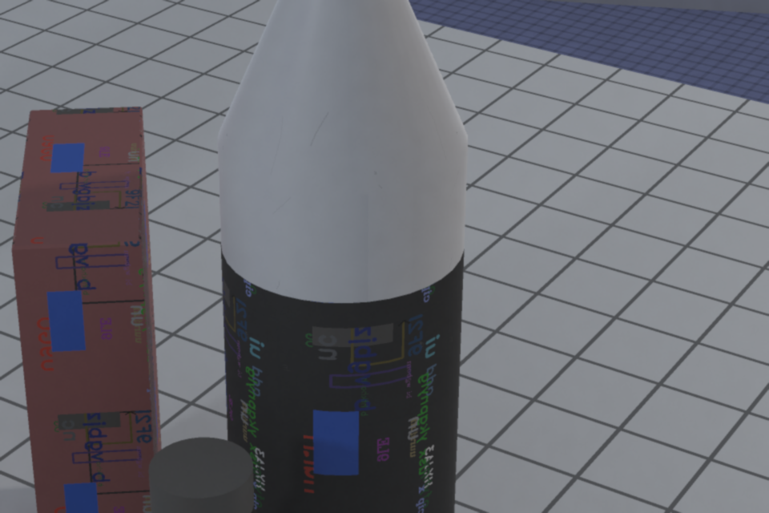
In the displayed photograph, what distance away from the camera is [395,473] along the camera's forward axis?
586 millimetres

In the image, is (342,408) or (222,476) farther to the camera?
(342,408)

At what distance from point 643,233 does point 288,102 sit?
404mm

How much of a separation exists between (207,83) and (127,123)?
42.5 cm

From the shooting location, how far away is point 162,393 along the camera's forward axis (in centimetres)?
77.9

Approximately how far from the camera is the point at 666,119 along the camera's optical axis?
3.355ft

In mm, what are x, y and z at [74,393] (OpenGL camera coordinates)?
(-97, -43, -586)

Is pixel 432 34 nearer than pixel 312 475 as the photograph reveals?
No

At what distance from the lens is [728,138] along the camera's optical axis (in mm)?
1002

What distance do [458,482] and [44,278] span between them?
0.22 metres

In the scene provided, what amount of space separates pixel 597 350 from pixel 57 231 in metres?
0.32

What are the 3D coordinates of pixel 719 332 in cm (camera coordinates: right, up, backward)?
(14.8, -3.4, -82.8)

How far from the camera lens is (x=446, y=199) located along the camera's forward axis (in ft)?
1.81

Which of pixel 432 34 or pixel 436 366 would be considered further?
pixel 432 34

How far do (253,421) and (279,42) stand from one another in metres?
0.12

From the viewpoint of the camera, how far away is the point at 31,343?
0.57 meters

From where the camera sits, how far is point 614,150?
988 mm

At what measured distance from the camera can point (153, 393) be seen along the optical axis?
2.065ft

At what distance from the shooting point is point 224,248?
572mm

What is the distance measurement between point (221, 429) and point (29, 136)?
0.18 meters

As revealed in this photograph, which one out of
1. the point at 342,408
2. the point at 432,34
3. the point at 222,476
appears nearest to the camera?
the point at 222,476

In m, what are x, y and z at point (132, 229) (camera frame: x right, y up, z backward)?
(-0.077, 0.008, -0.569)

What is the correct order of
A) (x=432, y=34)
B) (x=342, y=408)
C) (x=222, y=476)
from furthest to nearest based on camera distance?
(x=432, y=34)
(x=342, y=408)
(x=222, y=476)
